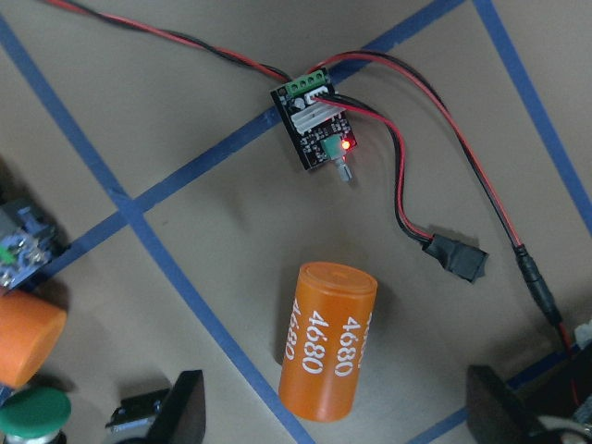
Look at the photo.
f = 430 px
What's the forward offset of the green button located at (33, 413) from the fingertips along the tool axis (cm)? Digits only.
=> 8.4
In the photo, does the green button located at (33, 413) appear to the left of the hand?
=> Yes.
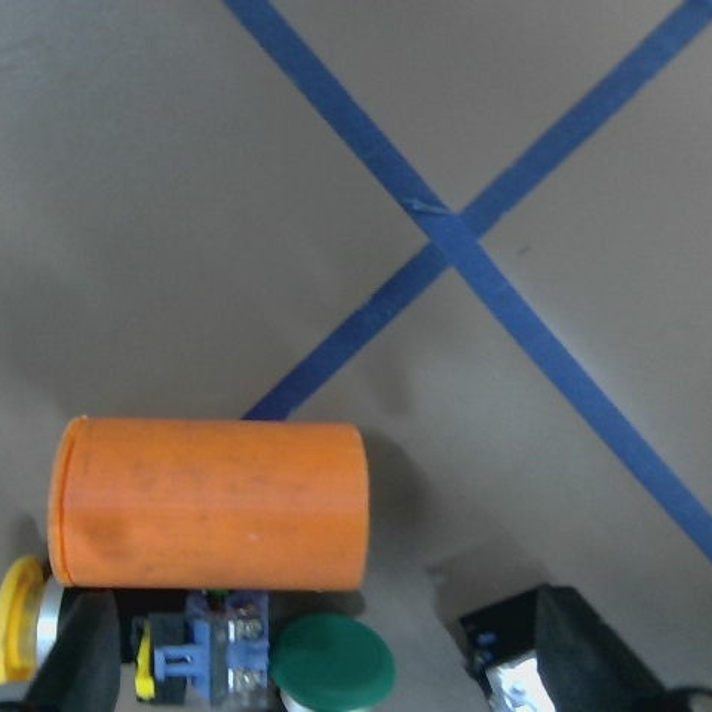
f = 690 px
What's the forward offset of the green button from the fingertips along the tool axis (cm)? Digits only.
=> 3.8
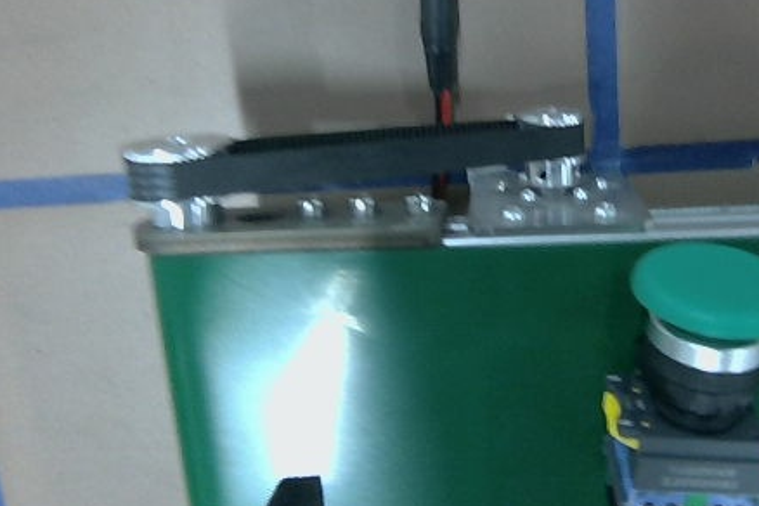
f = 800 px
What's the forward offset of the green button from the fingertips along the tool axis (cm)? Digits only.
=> 4.4
